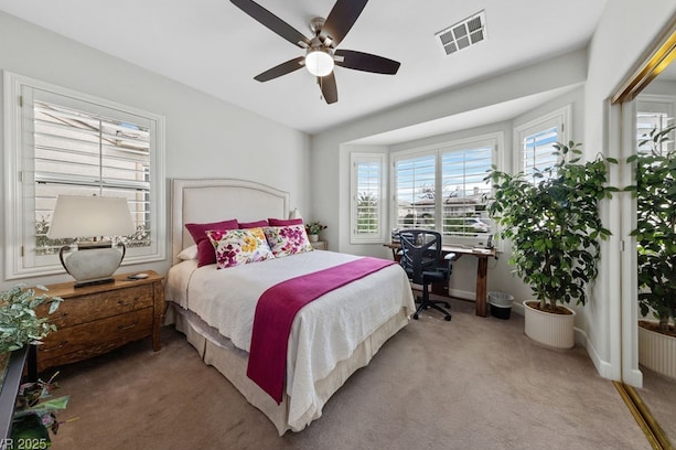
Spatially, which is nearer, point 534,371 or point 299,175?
point 534,371

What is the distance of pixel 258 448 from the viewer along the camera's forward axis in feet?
4.44

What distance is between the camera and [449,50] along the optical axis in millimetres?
2257

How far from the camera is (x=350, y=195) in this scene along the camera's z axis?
173 inches

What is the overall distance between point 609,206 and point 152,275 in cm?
390

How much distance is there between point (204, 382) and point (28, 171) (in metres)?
2.16

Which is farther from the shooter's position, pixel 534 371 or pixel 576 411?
pixel 534 371

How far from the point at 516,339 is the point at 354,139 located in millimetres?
3328

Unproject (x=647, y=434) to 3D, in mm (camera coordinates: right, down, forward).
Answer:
(1755, 1182, 1418)

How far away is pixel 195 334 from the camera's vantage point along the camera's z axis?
2.27 m

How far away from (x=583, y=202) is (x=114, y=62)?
4447 mm

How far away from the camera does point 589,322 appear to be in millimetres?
2220

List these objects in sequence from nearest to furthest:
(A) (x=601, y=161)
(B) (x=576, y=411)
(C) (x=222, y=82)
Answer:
(B) (x=576, y=411) < (A) (x=601, y=161) < (C) (x=222, y=82)

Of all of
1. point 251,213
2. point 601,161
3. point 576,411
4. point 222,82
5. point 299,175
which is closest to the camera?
point 576,411

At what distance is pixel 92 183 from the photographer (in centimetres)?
225

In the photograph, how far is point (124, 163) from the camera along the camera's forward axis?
95.7 inches

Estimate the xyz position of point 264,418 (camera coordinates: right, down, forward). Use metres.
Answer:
(-0.46, 1.20, 1.55)

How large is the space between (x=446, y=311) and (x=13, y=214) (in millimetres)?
4145

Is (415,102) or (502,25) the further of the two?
(415,102)

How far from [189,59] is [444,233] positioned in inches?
150

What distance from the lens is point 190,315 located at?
2.32 meters

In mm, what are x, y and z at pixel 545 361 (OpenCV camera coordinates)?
(1762, 1156, 2120)

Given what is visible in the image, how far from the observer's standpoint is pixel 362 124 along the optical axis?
3.92 metres
